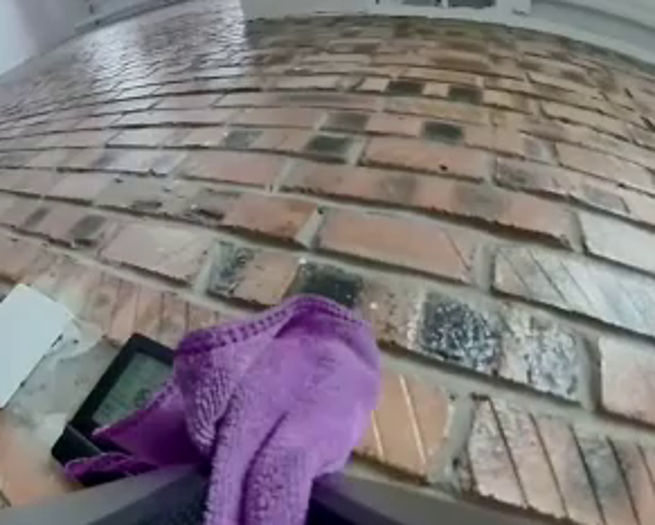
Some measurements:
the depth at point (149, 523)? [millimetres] 53 mm
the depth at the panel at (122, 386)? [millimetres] 154 mm
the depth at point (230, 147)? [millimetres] 352 mm
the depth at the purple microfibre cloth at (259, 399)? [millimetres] 90 mm
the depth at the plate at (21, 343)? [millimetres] 179 mm
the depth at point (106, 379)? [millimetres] 158 mm
